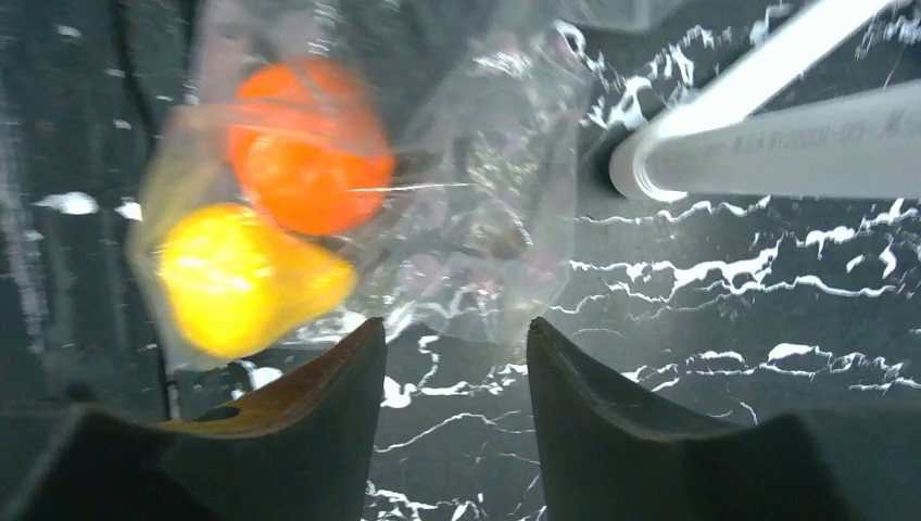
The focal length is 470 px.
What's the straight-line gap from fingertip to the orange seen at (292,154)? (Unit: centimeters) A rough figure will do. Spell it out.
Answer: Thirteen centimetres.
